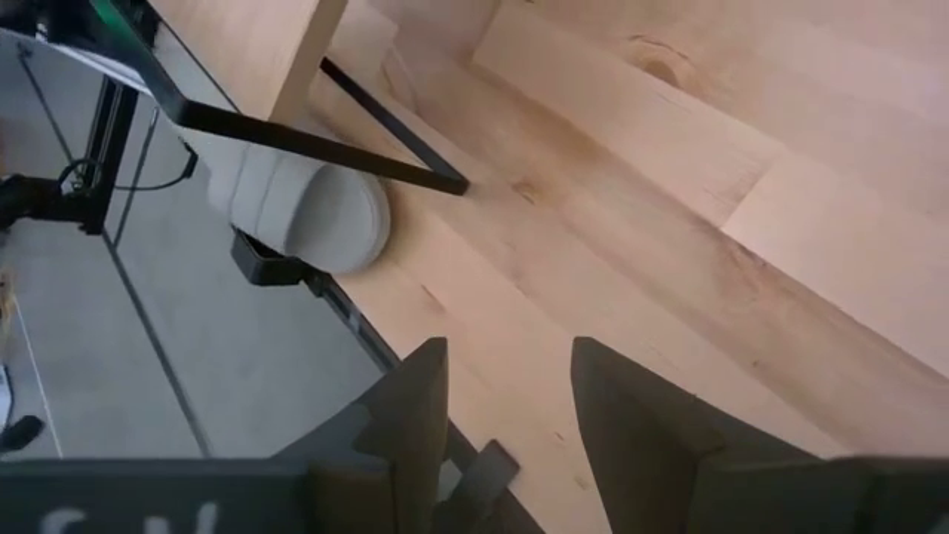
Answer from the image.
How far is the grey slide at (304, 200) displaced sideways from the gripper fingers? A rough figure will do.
122 mm to the left.
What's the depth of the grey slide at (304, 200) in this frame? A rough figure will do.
Roughly 322 mm.
